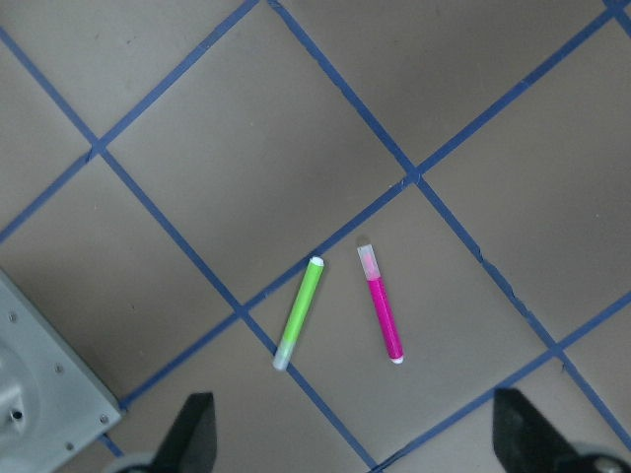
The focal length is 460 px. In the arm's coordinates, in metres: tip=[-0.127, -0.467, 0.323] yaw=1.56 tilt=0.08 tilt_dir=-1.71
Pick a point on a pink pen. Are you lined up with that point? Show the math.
Pink pen: at (367, 255)
Where the gripper would land: (355, 259)
Offset right in the picture ≈ 0.012 m
Offset up in the picture ≈ 0.005 m
Picture right, in the arm's axes = (cos(yaw), sin(yaw)) = (cos(1.56), sin(1.56)) = (0.011, 1.000)
Picture up, in the arm's axes = (-sin(yaw), cos(yaw)) = (-1.000, 0.011)
Move = offset right × picture right + offset up × picture up = 0.012 × (0.011, 1.000) + 0.005 × (-1.000, 0.011) = (-0.005, 0.012) m
New position = tip + move = (-0.127, -0.467) + (-0.005, 0.012) = (-0.132, -0.455) m
Length of the move = √((-0.005)² + 0.012²) = 0.013 m
Lined up (within 0.02 m)? 0.013 < 0.02, so yes
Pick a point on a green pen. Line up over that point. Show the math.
Green pen: at (316, 265)
Where the gripper would land: (355, 259)
Offset right in the picture ≈ -0.041 m
Offset up in the picture ≈ -0.004 m
Picture right, in the arm's axes = (cos(yaw), sin(yaw)) = (cos(1.56), sin(1.56)) = (0.011, 1.000)
Picture up, in the arm's axes = (-sin(yaw), cos(yaw)) = (-1.000, 0.011)
Move = offset right × picture right + offset up × picture up = -0.041 × (0.011, 1.000) + (-0.004) × (-1.000, 0.011) = (0.004, -0.041) m
New position = tip + move = (-0.127, -0.467) + (0.004, -0.041) = (-0.123, -0.508) m
Length of the move = √(0.004² + (-0.041)²) = 0.041 m
Already lined up (within 0.02 m)? 0.041 ≥ 0.02, so no
